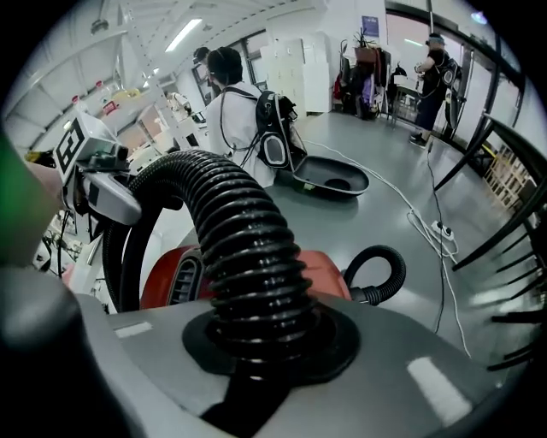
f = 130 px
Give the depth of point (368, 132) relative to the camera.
Its depth is about 135.5cm.
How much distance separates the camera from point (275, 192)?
The depth is 82.9cm.
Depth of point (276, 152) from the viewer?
That's 60.9cm.
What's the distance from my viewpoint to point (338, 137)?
It's 127.2cm away.
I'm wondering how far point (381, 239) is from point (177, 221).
It comes to 151.3cm.
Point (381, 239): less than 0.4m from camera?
no
